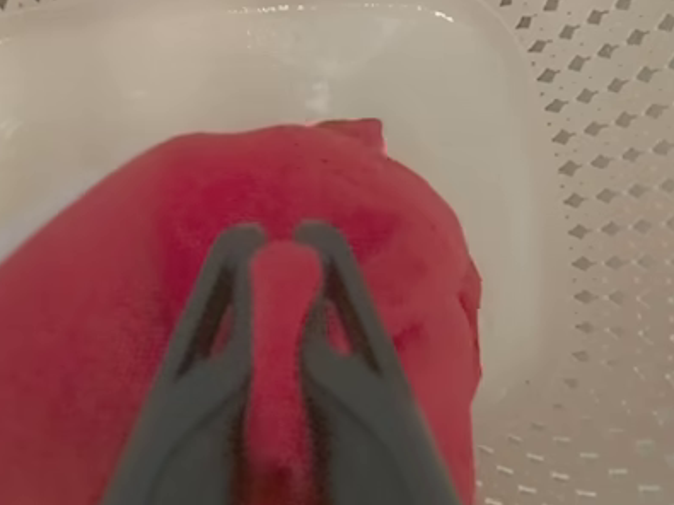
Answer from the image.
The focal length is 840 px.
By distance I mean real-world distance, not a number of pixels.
(1) dist the point at <591, 391> to the point at <661, 476>?
Solution: 30 mm
(2) Please give distance of the point at <673, 340> from the point at <545, 446>.
Solution: 42 mm
(3) depth of the point at <633, 499>
Solution: 199 mm
(4) Find the distance between the point at <661, 476> and the camera.
Solution: 200 mm
